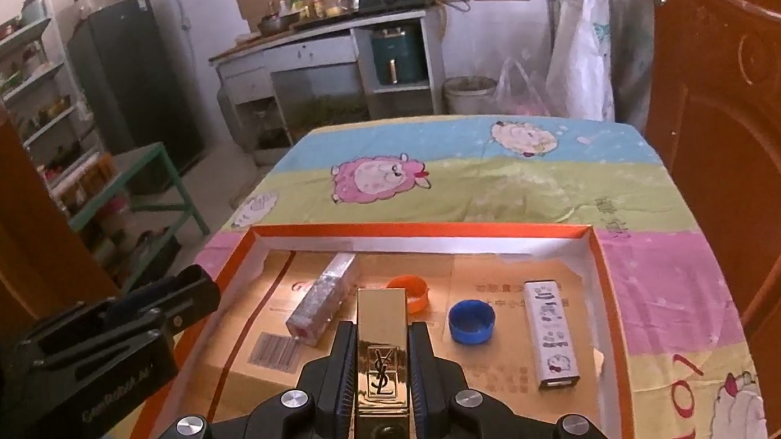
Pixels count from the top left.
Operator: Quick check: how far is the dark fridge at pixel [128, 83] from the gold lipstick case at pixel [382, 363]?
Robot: 267.0 cm
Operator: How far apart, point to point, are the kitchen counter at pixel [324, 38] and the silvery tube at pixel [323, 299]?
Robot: 152.5 cm
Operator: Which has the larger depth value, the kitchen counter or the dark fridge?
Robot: The dark fridge
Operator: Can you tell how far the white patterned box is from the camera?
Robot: 18.8 cm
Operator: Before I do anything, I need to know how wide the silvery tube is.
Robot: 2.7 cm
